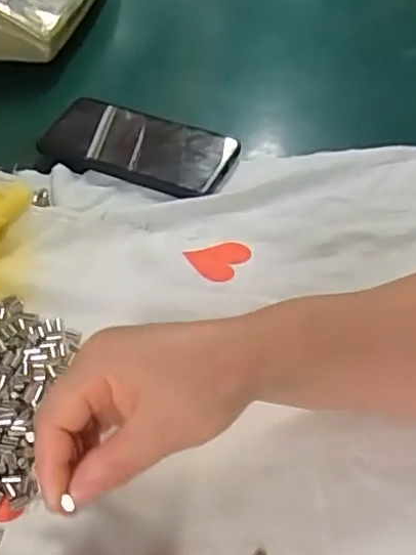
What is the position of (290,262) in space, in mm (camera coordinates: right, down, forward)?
(56, -7, 443)

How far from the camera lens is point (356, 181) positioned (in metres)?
0.510

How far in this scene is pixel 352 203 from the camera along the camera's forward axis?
494mm

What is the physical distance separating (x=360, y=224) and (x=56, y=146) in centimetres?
25.9

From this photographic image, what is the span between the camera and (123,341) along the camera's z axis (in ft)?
0.876

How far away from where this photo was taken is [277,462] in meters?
0.330

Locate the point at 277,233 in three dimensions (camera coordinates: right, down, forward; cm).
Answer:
(4.9, -2.9, 46.7)

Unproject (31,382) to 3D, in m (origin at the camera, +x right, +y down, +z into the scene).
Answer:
(-0.109, 0.065, 0.357)

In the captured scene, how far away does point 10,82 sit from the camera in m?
0.668

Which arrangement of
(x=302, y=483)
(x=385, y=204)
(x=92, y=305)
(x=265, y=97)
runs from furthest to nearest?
1. (x=265, y=97)
2. (x=385, y=204)
3. (x=92, y=305)
4. (x=302, y=483)

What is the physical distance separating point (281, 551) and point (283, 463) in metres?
0.051

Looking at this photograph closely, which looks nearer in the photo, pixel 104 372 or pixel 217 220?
pixel 104 372

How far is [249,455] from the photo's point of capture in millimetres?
332

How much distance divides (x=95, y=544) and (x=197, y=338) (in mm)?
121

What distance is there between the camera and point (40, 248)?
0.444 metres

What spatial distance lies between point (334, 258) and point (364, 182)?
0.096 m

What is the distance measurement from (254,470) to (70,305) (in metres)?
0.169

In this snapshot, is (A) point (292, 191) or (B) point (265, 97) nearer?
(A) point (292, 191)

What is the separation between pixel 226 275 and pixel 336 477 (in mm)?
166

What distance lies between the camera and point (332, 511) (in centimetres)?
30.9

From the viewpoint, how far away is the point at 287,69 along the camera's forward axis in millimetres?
672

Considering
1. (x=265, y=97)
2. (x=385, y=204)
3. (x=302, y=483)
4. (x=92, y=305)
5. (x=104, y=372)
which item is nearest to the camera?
(x=104, y=372)

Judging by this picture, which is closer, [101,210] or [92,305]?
[92,305]
